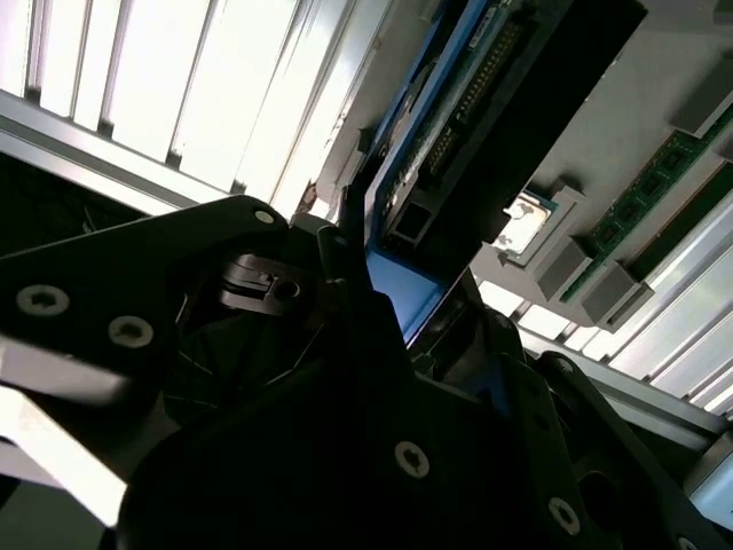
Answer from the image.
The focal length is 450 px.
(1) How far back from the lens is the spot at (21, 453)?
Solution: 6.7 centimeters
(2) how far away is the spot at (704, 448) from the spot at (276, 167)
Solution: 40.3 centimeters
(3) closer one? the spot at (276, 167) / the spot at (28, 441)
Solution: the spot at (28, 441)
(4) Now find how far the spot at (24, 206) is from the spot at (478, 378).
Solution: 144.6 centimeters
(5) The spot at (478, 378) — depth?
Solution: 10.8 centimeters
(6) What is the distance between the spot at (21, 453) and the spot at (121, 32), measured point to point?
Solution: 23.4 centimeters
